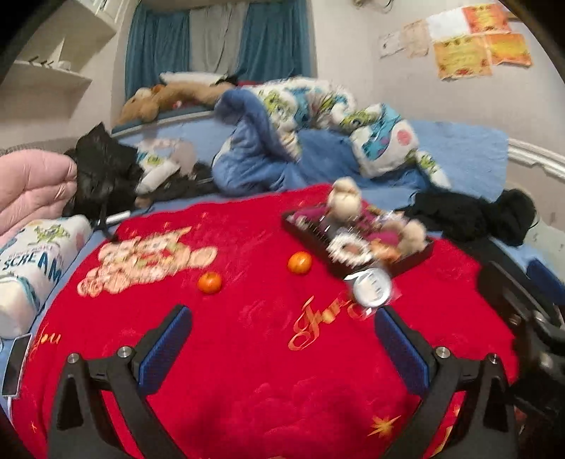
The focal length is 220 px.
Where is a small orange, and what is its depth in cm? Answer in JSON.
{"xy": [301, 262], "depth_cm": 36.7}
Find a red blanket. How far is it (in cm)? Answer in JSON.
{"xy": [261, 383], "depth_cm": 19.0}
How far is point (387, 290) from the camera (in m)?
0.27
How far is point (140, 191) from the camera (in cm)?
99.3
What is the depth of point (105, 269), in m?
0.38
